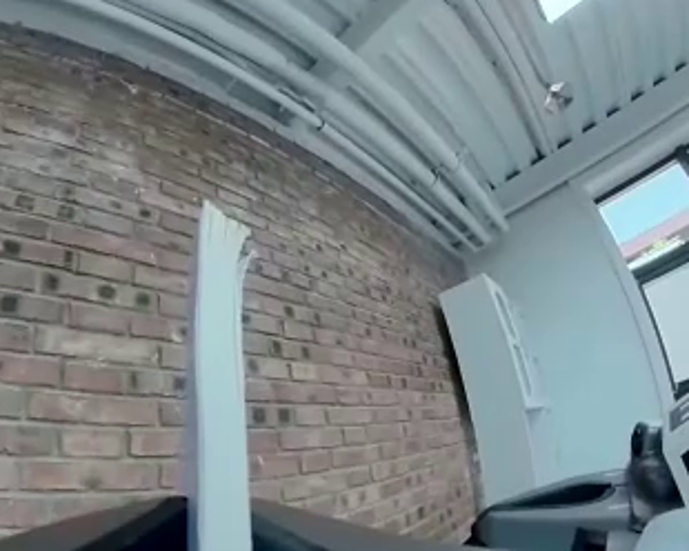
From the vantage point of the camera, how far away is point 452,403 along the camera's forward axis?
5.277 ft

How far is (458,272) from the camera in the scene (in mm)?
2778

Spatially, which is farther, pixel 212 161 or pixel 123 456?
pixel 212 161

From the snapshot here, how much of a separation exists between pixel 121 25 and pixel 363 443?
1.61 m

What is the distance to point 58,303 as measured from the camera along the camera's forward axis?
1.468ft

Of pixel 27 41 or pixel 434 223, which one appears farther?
pixel 434 223

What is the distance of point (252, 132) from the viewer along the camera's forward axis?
4.290 feet

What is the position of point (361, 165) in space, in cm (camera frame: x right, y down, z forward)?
(10.2, -57.0, 182.8)

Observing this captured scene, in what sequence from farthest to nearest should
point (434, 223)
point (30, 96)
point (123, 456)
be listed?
point (434, 223)
point (30, 96)
point (123, 456)

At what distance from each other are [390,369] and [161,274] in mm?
893

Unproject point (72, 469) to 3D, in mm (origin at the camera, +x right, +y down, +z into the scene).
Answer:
(-400, 304, 344)

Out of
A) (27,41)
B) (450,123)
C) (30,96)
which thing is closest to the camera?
(30,96)

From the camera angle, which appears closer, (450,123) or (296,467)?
(296,467)

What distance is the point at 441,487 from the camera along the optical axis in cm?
123.4

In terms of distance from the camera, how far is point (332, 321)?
109.4 cm

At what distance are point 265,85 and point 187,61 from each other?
0.32 m

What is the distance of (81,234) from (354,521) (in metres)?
0.99

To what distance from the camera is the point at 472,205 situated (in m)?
2.44

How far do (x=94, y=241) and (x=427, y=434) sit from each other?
132.4cm

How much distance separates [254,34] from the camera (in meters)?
1.38

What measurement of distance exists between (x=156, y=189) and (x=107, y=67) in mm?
562

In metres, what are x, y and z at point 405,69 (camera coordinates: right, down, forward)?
(0.382, -1.086, 1.806)

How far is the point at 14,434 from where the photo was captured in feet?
0.97
